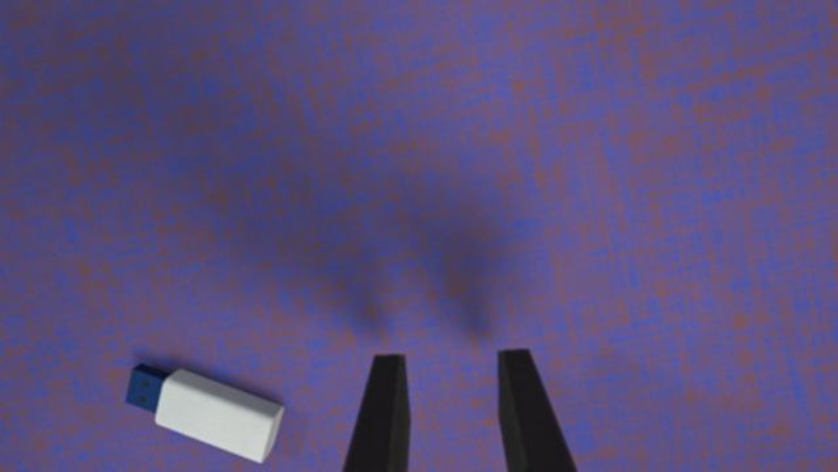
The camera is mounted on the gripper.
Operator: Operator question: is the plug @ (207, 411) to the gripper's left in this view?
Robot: Yes.
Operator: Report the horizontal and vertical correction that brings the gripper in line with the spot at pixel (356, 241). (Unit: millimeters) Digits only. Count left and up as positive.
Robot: (27, 23)
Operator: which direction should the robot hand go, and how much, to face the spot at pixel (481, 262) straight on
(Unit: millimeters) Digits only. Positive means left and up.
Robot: (-9, 19)
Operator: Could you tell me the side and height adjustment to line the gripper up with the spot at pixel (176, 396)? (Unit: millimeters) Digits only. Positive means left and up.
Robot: (82, -22)
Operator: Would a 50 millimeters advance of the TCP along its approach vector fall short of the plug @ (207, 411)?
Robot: No.
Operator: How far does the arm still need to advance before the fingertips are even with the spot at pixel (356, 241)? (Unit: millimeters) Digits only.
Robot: 34
